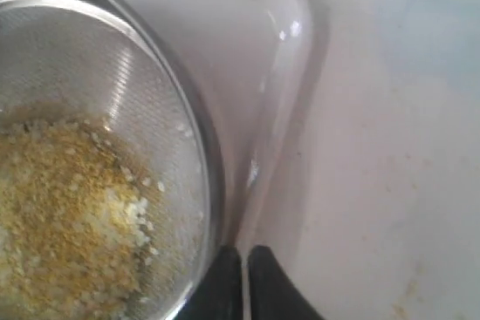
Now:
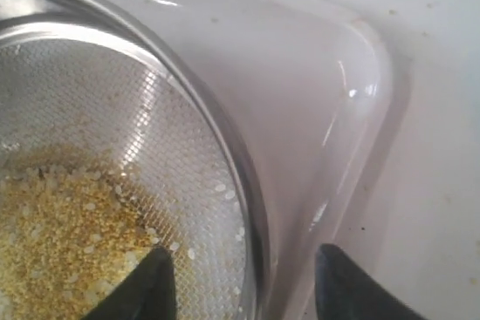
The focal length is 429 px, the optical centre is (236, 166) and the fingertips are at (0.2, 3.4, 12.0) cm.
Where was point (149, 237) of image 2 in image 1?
[125, 176]
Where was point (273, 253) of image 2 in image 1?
[228, 183]
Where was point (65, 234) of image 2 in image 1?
[51, 175]
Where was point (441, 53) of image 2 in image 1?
[350, 0]
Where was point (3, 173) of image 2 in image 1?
out of view
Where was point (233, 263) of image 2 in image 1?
[196, 192]
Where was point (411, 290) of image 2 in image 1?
[338, 204]
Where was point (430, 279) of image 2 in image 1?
[353, 192]
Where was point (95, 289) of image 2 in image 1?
[81, 220]
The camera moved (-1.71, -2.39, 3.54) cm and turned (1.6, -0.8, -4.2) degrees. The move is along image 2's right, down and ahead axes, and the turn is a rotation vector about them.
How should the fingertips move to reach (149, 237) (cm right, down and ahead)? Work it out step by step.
Match in image 1: (125, 176)
Lens distortion: small
Without the rotation = (125, 176) rotated by (-1.6, 0.8, 4.2) degrees = (130, 180)
Shift in y = 180 - 237 = -57 px
Pixels from centre = 180 - 166 = 14 px
Depth = (focal length * move down - pixels from centre * move ahead) / shift = (429 * (-2.39) - 14 * 3.54) / (-57) = (-1025.31 - 49.56) / (-57) = -1074.87 / (-57) = 18.9 cm
Right of the camera = (x - centre x) * depth / focal length = (149 - 236) * 18.9 / 429 = -3.8 cm
Down from the camera = (y - centre y) * depth / focal length = (237 - 166) * 18.9 / 429 = 3.1 cm
Offset = (right, down, depth) - fingertips = (-3.8, 3.1, 18.9) - (0.2, 3.4, 12.0) = (-4.0, -0.3, 6.9) cm
Would closing now pinch that exact spot? no
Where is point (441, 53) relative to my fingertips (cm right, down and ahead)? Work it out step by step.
Match in image 1: (350, 0)
Lens distortion: small
Without the rotation = (350, 0) rotated by (-1.6, 0.8, 4.2) degrees = (367, 22)
Shift in x = 367 - 441 = -74 px
Pixels from centre = 367 - 236 = 131 px
Depth = (focal length * move right - pixels from centre * move ahead) / shift = (429 * (-1.71) - 131 * 3.54) / (-74) = (-733.59 - 463.74) / (-74) = -1197.33 / (-74) = 16.2 cm
Right of the camera ~ 7.6 cm
Down from the camera ~ -4.2 cm
Offset = (right, down, depth) - fingertips = (7.6, -4.2, 16.2) - (0.2, 3.4, 12.0) = (7.4, -7.6, 4.2) cm
Would closing now pinch that exact spot? no
